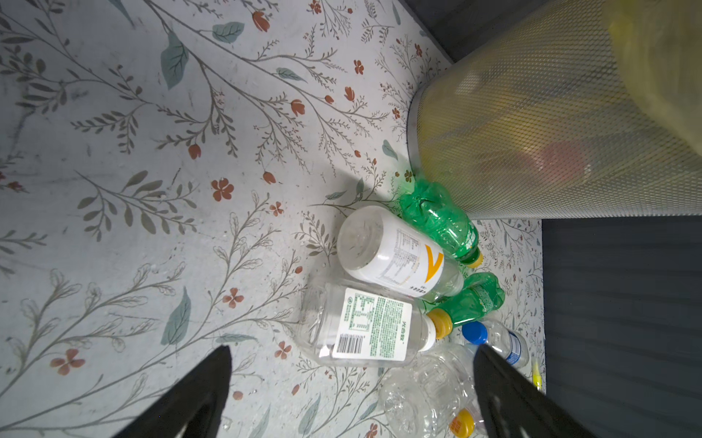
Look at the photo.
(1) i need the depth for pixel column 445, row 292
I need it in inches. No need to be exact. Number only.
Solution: 12
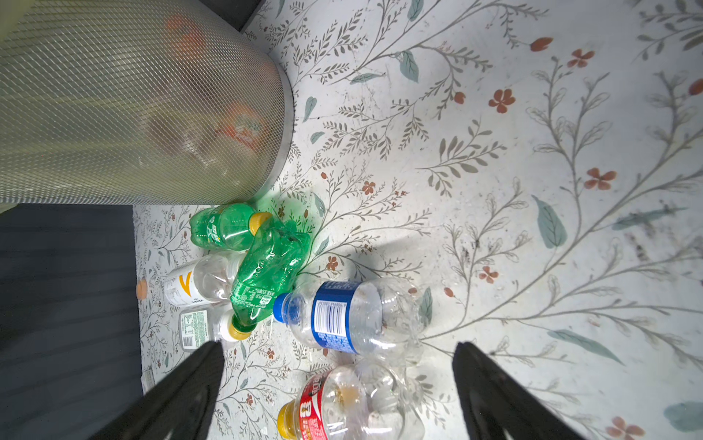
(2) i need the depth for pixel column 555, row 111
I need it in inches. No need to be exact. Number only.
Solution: 7
